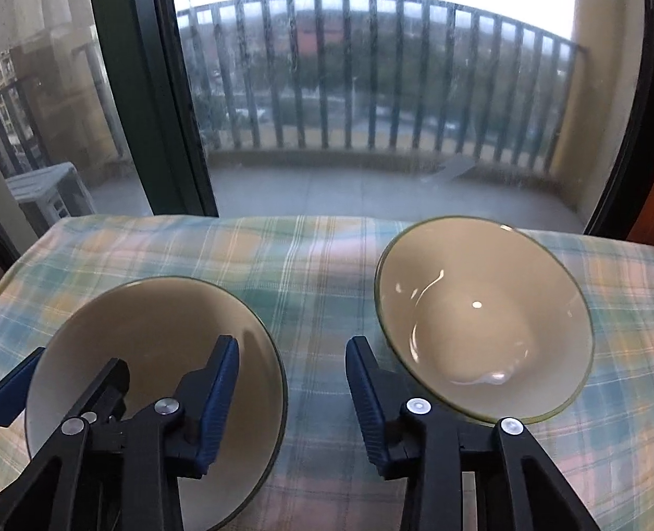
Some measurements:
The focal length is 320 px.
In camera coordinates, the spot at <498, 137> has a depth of 38.2 cm.
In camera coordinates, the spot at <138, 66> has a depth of 28.4 cm.
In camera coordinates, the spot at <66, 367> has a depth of 11.4 cm.
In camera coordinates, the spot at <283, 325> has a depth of 20.9 cm.
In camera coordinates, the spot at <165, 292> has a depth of 14.7 cm.
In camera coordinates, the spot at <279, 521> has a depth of 12.4 cm.
